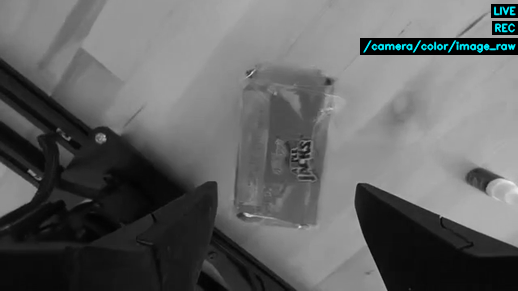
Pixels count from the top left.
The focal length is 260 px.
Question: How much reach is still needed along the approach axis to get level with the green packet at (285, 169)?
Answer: 1.1 cm

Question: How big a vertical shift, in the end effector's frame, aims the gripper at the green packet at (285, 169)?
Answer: up by 0.6 cm

